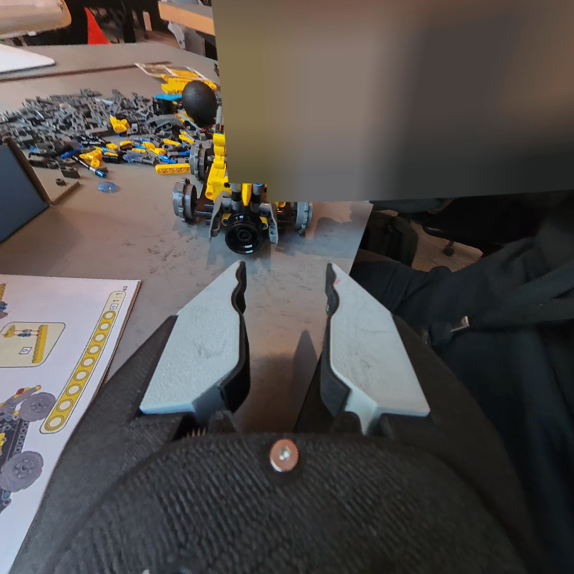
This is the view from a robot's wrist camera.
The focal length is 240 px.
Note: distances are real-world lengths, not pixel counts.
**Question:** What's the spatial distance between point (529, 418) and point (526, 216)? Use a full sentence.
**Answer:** The estimated distance from point (526, 216) to point (529, 418) is 24.4 centimetres.

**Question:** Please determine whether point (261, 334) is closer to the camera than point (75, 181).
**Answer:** yes

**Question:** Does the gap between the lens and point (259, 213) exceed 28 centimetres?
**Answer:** no

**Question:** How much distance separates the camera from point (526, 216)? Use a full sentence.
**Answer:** By my estimate, point (526, 216) is 27.3 centimetres from the camera.

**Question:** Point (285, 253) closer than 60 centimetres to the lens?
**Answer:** yes

